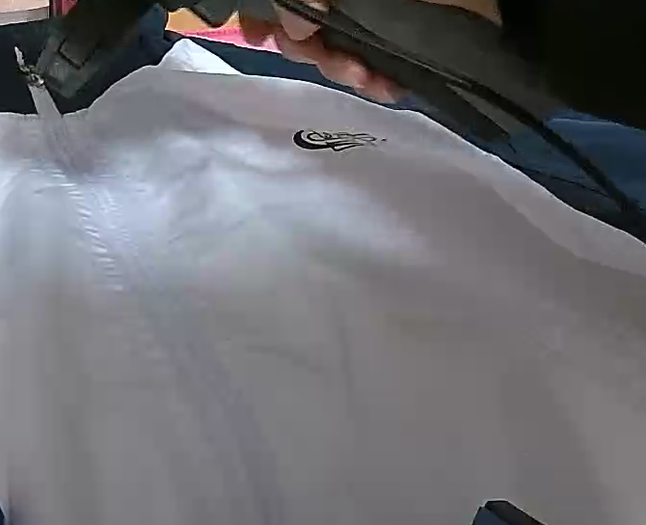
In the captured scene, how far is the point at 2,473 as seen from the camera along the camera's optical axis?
0.134m

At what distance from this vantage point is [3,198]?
236 millimetres

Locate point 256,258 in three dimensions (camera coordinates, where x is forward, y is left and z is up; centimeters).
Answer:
(21.6, 2.0, 0.1)

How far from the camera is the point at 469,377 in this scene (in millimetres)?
181

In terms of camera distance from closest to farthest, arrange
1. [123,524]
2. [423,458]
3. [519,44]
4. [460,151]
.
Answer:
1. [123,524]
2. [423,458]
3. [519,44]
4. [460,151]

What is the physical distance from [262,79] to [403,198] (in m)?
0.129

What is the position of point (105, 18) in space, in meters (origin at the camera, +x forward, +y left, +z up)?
(0.226, 0.071, 0.084)

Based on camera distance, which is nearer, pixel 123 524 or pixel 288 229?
pixel 123 524

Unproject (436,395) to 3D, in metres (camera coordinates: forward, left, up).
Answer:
(0.174, -0.028, -0.032)

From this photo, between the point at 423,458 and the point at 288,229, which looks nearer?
the point at 423,458

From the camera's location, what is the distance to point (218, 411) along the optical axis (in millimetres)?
159

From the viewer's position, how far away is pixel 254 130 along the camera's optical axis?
0.955 feet

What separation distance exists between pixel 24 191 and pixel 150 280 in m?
0.078

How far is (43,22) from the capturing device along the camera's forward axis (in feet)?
1.305

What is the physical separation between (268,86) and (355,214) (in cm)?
12.2

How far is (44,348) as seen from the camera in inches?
6.62

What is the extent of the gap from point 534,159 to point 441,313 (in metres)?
0.142

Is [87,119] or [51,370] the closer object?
[51,370]

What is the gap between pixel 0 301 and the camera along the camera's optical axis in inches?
7.17

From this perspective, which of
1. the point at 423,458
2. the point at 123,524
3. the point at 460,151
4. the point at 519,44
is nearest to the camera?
the point at 123,524

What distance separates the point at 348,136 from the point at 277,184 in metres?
0.053

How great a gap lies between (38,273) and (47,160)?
0.287 feet

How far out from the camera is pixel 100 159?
26.8 centimetres
